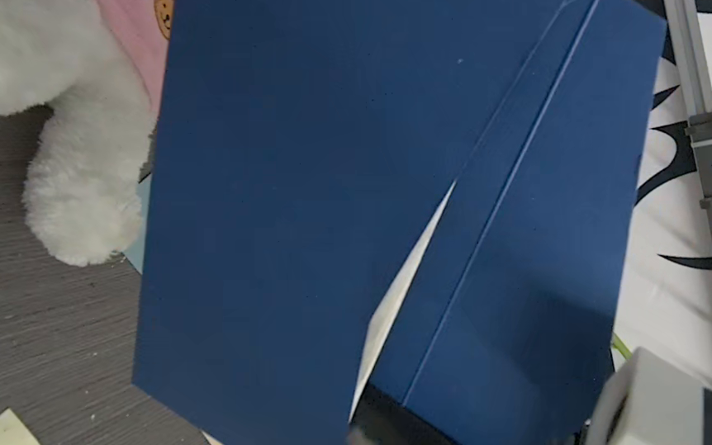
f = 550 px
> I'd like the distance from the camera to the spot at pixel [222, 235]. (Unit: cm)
20.9cm or so.
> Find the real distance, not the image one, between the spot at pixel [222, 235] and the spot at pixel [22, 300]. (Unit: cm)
Roughly 28.0cm.
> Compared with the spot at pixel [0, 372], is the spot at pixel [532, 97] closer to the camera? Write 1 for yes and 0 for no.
1
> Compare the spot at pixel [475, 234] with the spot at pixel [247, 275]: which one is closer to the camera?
The spot at pixel [475, 234], by the look of it.
